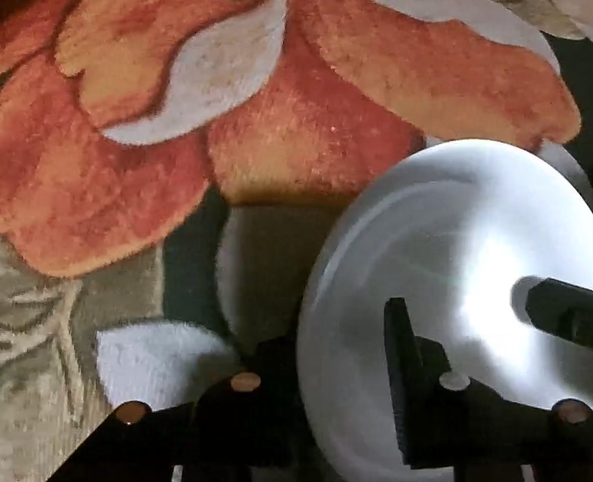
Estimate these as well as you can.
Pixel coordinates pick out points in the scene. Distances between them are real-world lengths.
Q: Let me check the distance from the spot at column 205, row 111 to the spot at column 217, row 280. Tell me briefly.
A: That's roughly 63 millimetres.
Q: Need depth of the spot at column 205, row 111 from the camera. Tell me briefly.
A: Roughly 141 millimetres.
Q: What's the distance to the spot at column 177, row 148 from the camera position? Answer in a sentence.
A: The camera is 137 millimetres from the spot at column 177, row 148.
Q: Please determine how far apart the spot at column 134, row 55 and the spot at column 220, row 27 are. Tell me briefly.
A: Estimated: 39 millimetres.
